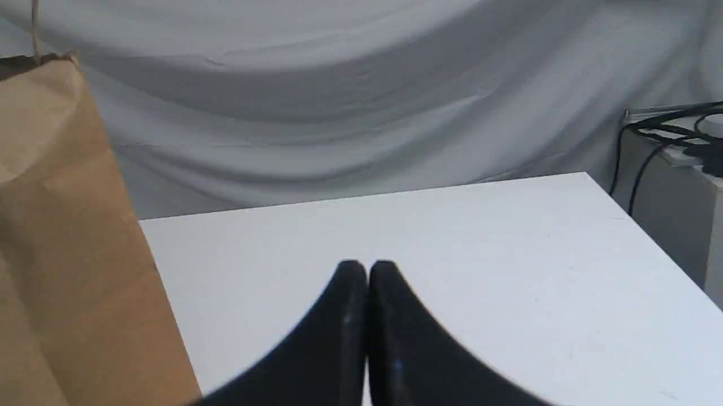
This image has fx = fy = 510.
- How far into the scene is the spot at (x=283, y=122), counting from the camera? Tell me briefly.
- Depth: 50.3 inches.
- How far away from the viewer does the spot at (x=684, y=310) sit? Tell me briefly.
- That's 17.9 inches.
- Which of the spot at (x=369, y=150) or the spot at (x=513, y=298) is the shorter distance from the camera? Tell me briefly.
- The spot at (x=513, y=298).
